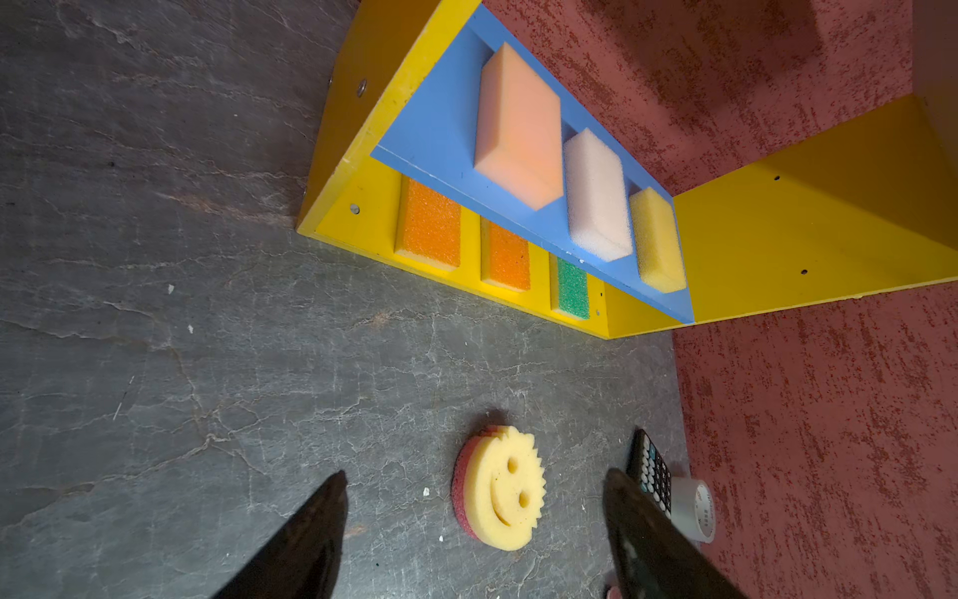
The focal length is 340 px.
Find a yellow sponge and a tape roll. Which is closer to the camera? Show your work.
Yellow sponge: pixel (653, 215), depth ≈ 40.7 cm
Tape roll: pixel (693, 506), depth ≈ 57.9 cm
Comparison: 40.7 < 57.9
Closer to the camera: yellow sponge
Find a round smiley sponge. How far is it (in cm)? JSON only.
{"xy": [497, 477], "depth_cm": 33.7}
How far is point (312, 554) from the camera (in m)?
0.07
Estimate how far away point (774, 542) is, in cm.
62.5
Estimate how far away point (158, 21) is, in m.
0.27
